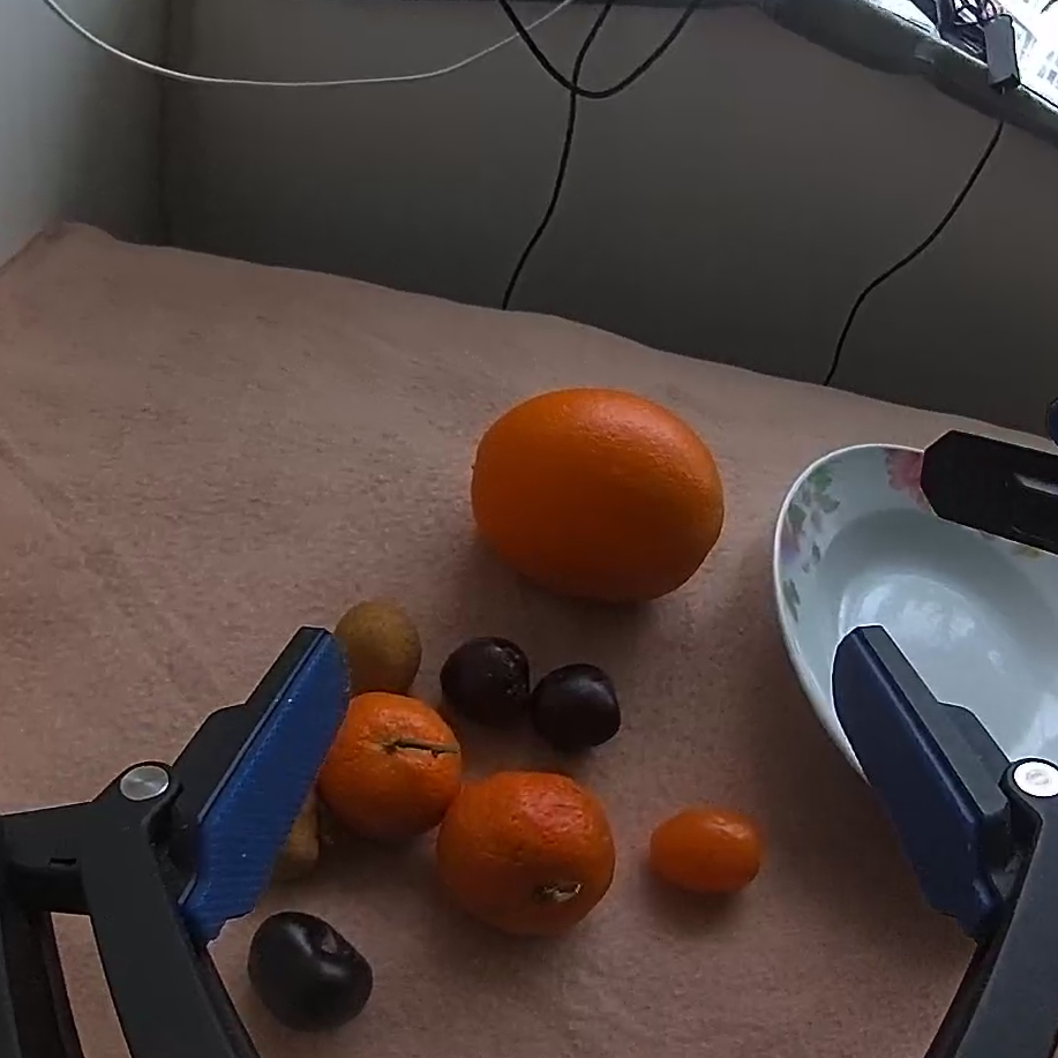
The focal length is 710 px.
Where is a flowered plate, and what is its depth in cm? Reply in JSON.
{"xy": [1012, 631], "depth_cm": 25.4}
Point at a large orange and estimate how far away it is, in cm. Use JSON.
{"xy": [595, 490], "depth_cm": 19.1}
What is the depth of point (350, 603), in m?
0.198
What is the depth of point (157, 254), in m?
0.289
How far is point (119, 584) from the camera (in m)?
0.174
